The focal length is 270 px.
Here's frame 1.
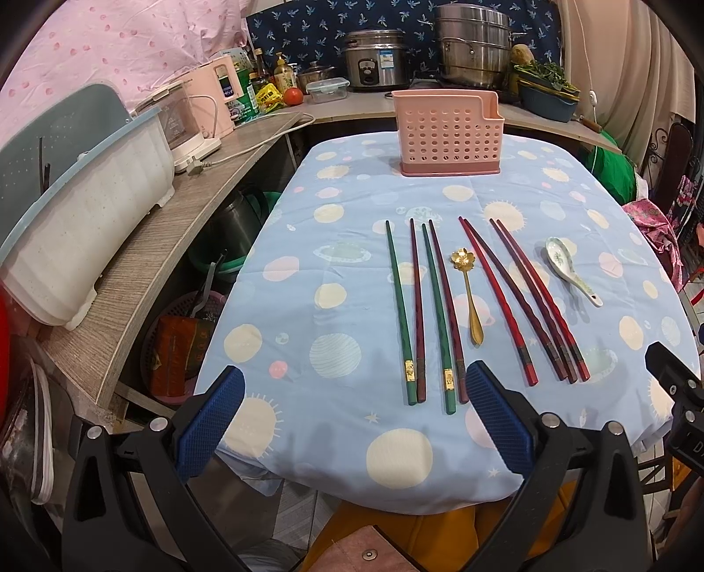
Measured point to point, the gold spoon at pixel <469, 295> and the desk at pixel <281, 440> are 230 mm apart.
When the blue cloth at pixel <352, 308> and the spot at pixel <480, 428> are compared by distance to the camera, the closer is the spot at pixel <480, 428>.
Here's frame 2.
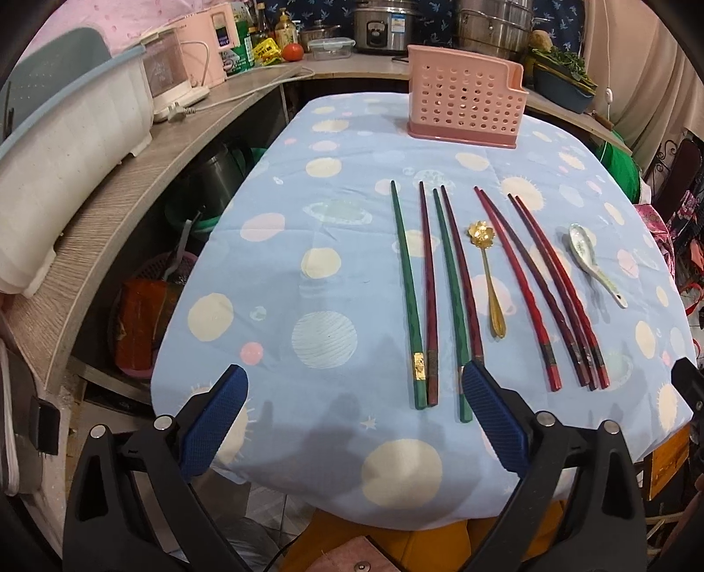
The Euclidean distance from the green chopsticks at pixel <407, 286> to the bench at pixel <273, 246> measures 130 mm.
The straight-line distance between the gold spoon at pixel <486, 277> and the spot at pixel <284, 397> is 191 mm.
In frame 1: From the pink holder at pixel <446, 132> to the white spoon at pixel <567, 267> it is 272 mm.
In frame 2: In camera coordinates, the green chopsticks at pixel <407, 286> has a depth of 217 mm.
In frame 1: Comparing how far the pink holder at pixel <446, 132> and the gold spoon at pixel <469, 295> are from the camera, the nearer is the gold spoon.
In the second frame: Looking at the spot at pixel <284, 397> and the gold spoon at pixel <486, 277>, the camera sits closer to the spot at pixel <284, 397>.
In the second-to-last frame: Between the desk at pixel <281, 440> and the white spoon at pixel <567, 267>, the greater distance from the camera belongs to the white spoon.
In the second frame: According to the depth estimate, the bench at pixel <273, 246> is 249 mm from the camera.
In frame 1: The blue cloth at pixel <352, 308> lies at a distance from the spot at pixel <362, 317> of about 16 mm.
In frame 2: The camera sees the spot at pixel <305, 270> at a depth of 232 mm.
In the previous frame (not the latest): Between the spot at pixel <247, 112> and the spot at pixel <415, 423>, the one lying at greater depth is the spot at pixel <247, 112>.
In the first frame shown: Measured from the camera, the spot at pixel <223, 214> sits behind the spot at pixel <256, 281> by 259 mm.
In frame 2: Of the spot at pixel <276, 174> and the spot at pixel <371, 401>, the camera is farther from the spot at pixel <276, 174>.
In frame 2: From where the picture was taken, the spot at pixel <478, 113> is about 308 mm away.
